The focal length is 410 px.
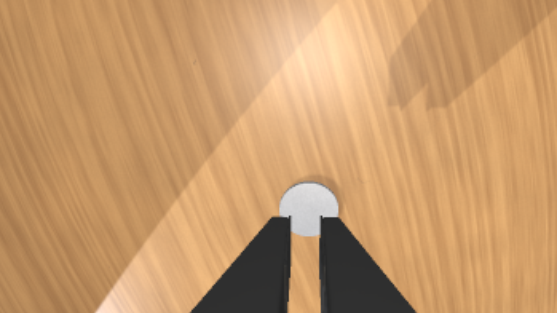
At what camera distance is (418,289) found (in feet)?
0.562

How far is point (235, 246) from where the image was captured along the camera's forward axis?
0.557 feet

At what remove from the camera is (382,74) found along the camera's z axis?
0.144m

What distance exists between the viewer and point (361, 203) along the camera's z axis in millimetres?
160

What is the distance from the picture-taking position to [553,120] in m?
0.143

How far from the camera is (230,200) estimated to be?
163 millimetres

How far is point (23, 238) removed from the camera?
0.586 ft

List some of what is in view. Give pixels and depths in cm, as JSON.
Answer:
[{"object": "coin", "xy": [308, 206], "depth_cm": 16.0}]

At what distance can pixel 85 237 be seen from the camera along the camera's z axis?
174mm
